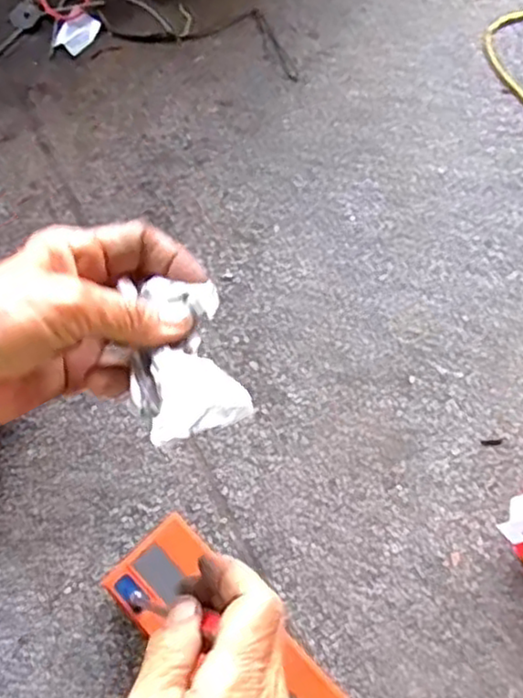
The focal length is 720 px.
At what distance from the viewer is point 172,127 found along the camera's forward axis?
0.792 meters

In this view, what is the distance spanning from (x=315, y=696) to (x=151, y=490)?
0.252m

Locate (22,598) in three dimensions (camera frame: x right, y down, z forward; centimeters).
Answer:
(-22.7, 23.6, 65.5)

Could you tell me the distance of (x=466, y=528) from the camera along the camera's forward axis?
738 mm

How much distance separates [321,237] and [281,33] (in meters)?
0.252

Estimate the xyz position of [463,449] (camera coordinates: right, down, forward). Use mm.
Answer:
(198, 102, 757)

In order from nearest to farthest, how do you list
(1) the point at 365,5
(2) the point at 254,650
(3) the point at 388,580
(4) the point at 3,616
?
(2) the point at 254,650 < (4) the point at 3,616 < (3) the point at 388,580 < (1) the point at 365,5

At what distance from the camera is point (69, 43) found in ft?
2.614

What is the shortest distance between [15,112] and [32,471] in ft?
1.256

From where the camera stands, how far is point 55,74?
792 mm

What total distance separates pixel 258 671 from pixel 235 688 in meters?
0.013

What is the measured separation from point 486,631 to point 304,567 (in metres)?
0.181

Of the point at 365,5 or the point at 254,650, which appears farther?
the point at 365,5

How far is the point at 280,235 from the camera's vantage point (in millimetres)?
785

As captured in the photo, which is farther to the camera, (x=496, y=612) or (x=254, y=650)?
(x=496, y=612)

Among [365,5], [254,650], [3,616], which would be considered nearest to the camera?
[254,650]

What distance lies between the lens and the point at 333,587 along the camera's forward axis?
0.704 metres

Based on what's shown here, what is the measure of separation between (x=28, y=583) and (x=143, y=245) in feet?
1.489

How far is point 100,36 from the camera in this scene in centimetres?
80.6

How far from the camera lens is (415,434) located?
75.2 centimetres

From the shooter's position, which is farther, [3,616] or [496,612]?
[496,612]

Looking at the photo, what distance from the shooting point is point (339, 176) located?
0.812m

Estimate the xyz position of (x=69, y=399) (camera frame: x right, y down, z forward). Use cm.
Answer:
(-19.6, 5.1, 70.8)
